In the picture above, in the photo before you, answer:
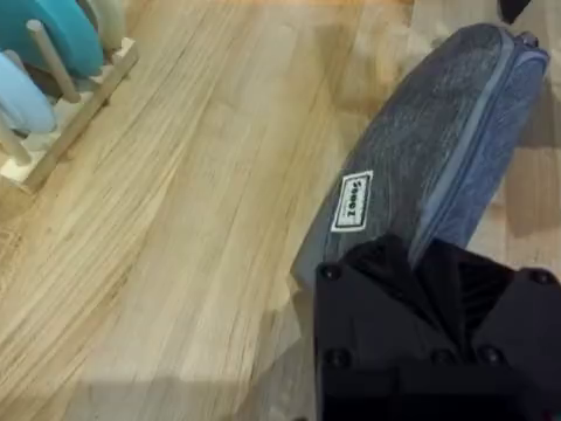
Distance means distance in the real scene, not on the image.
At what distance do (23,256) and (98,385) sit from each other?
0.083 metres

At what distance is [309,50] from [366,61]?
48 millimetres

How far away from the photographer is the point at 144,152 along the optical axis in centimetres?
28.2

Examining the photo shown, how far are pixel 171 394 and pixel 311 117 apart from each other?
204 millimetres

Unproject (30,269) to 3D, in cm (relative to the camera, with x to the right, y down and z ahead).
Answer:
(-13.5, 3.2, 23.9)

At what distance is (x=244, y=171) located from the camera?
0.938ft

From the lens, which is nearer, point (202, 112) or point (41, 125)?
point (41, 125)

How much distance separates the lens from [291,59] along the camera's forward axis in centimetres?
33.9

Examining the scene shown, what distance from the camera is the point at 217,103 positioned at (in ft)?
1.012

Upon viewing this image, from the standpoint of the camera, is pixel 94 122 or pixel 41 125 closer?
pixel 41 125

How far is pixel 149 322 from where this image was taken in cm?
23.4

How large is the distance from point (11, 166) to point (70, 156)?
34mm

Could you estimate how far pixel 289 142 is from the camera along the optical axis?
0.301m

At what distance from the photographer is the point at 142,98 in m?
0.301

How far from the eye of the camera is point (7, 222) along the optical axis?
24.9 centimetres

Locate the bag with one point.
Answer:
[431,139]

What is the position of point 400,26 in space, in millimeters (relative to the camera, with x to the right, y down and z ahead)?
(107, -164, 376)

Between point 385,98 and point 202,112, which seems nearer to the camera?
point 202,112
